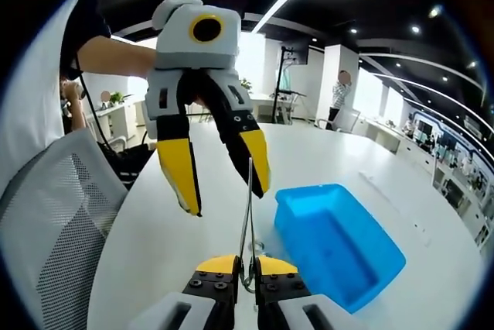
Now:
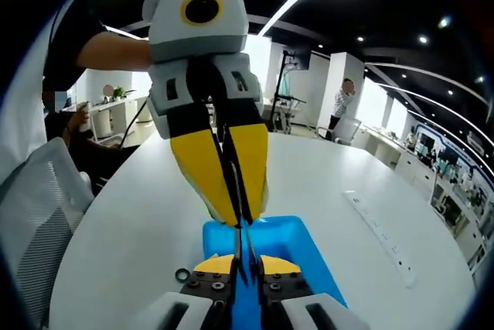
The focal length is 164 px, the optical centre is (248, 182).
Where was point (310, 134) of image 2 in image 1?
[310, 127]
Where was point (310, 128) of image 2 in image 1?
[309, 122]
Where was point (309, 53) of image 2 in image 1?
[307, 47]
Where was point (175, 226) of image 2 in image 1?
[232, 206]
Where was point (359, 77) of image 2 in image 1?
[354, 68]
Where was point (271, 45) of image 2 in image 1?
[266, 41]
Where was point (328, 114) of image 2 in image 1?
[326, 106]
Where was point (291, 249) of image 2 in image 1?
[337, 213]
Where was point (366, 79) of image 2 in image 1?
[361, 69]
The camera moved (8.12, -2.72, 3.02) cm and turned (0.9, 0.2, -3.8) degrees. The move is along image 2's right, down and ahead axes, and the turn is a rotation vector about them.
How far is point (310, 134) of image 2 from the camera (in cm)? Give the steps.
Match in image 1: (310, 127)
Lens distortion: too large to triangulate
Depth: about 371.2 cm
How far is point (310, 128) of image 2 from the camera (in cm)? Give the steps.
Match in image 1: (309, 122)
Lens distortion: too large to triangulate
Depth: about 409.8 cm
